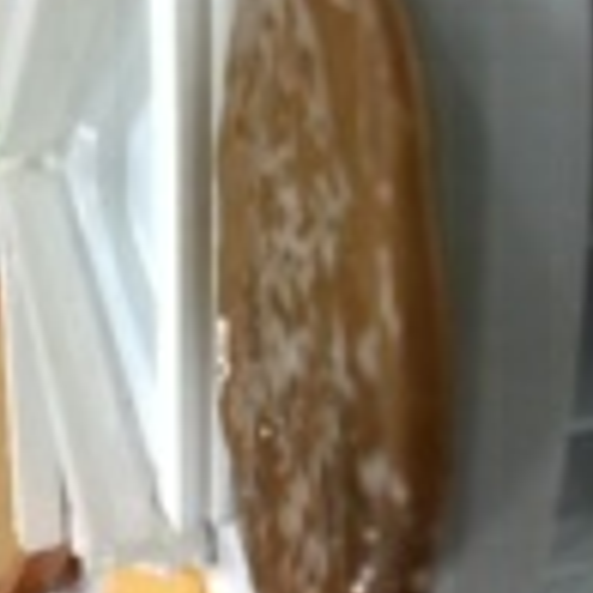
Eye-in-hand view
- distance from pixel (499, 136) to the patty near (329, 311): 1.9 cm
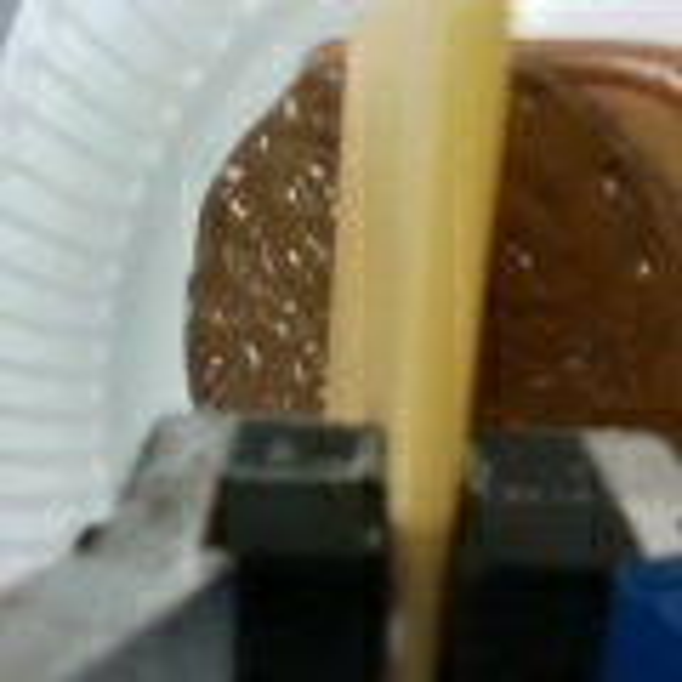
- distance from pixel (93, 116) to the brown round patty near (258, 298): 4.3 cm
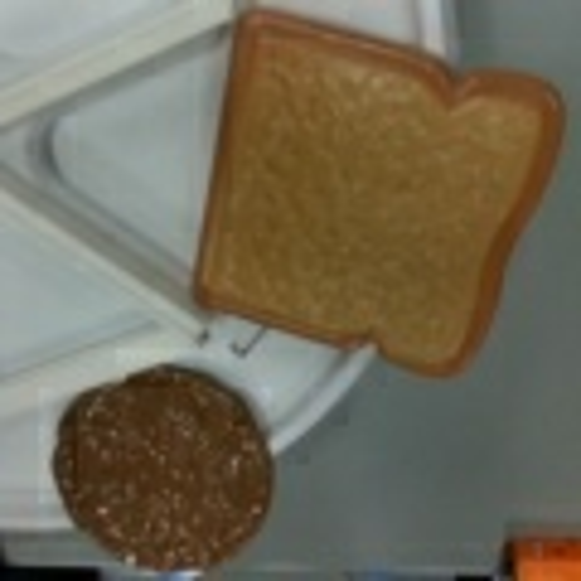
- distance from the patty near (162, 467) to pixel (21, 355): 5.7 cm
